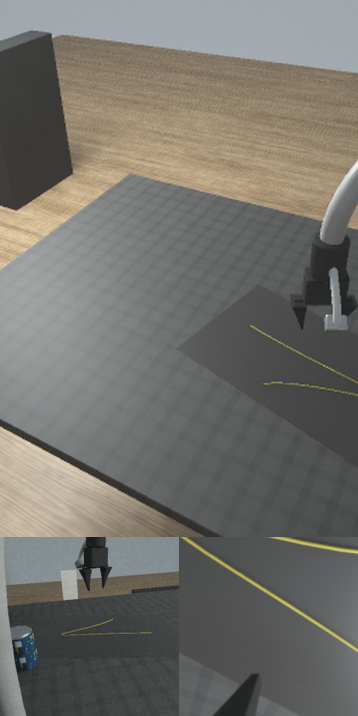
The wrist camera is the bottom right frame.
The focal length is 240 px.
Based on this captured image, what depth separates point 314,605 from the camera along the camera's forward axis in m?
0.247

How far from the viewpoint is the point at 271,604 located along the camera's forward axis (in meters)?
0.256

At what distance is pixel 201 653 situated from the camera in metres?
0.309

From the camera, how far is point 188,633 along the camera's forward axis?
11.67 inches

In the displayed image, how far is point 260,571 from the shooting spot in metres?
0.240

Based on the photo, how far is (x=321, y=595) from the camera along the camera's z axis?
0.785 ft

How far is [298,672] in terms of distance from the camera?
0.299 metres

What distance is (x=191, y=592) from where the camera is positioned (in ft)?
0.875
